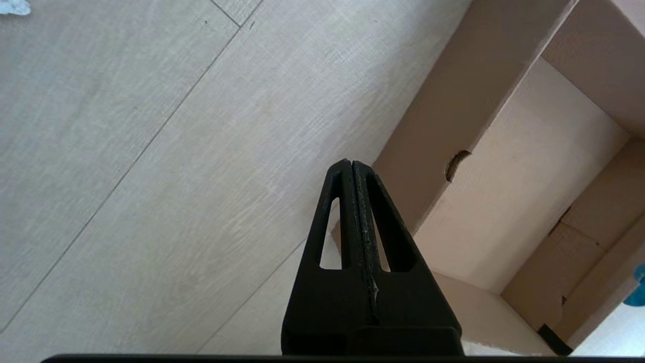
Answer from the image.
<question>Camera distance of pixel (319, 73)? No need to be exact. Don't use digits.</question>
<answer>three hundred seventeen millimetres</answer>
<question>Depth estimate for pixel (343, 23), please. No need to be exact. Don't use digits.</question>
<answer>three hundred five millimetres</answer>
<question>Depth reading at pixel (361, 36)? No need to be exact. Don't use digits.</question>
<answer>three hundred twelve millimetres</answer>
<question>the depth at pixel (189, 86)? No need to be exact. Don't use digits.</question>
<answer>two hundred ninety-nine millimetres</answer>
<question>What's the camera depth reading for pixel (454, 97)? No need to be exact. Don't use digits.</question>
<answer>two hundred eighty-six millimetres</answer>
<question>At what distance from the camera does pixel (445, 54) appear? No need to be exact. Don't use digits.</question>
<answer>three hundred twenty-six millimetres</answer>
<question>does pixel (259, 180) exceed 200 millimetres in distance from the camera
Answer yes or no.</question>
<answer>yes</answer>
